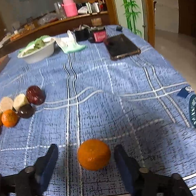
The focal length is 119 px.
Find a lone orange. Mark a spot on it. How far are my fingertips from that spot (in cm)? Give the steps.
Where the fingertips would meet: pixel (86, 148), depth ~ 12.9 cm
Lone orange: pixel (94, 154), depth ~ 10.9 cm
Ahead = object depth - fingertip depth = 10.9 - 12.9 = -2.0 cm
Right of the fingertips ~ 0.7 cm
Down from the fingertips ~ 0.1 cm
Total distance = sqrt(ahead**2 + right**2 + down**2) = sqrt((-2.0)**2 + 0.7**2 + 0.1**2) = 2.1 cm
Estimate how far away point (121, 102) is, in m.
0.14
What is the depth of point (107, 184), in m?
0.11
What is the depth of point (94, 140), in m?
0.12
